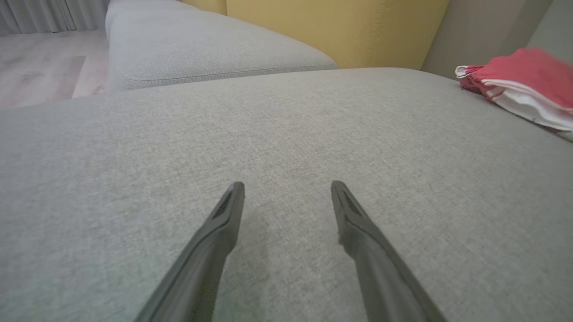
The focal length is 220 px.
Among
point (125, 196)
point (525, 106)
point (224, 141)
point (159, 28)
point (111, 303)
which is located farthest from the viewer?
point (159, 28)

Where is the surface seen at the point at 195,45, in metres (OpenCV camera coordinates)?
(-0.200, -0.275, 0.474)

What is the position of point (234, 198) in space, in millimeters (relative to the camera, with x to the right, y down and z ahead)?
(-28, 15, 119)

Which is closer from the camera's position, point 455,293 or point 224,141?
point 455,293

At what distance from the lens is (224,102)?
273mm

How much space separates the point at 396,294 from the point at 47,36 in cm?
337.0

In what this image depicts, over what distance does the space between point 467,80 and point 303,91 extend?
263 mm

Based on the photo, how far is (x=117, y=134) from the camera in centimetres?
20.2

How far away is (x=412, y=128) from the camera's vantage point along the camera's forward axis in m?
0.259

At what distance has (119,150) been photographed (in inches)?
7.21

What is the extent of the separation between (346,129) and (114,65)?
508 millimetres

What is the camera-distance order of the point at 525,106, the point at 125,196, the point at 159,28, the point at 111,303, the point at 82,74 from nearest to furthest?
the point at 111,303 < the point at 125,196 < the point at 525,106 < the point at 159,28 < the point at 82,74

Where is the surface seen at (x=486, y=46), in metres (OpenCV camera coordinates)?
(0.589, -0.367, 0.613)

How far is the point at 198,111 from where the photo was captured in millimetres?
250

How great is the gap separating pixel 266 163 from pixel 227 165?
3.2 cm

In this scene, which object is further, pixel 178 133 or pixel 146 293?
pixel 178 133

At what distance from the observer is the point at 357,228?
0.335 feet

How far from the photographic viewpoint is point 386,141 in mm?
229

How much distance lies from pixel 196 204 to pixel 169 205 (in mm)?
17

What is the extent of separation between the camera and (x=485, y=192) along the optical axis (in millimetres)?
179

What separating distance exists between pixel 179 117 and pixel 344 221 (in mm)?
208

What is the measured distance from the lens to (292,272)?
11.5 cm
